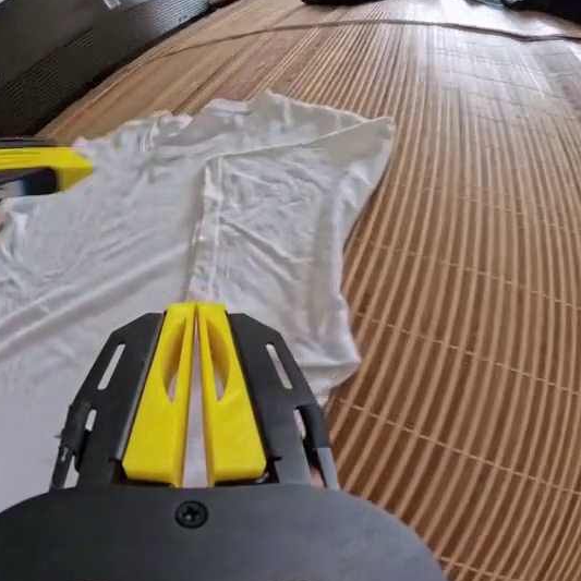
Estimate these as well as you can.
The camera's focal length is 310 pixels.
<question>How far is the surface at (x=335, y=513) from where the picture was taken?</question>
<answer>Depth: 5.0 centimetres.</answer>
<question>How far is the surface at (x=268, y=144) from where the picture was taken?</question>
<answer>Depth: 45.3 centimetres.</answer>
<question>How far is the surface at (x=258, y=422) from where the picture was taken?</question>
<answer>Depth: 7.2 centimetres.</answer>
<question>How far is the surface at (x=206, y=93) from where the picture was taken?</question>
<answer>Depth: 61.1 centimetres.</answer>
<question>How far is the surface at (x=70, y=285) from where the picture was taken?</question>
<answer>Depth: 37.6 centimetres.</answer>
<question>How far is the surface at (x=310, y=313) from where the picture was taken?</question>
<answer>Depth: 30.5 centimetres.</answer>
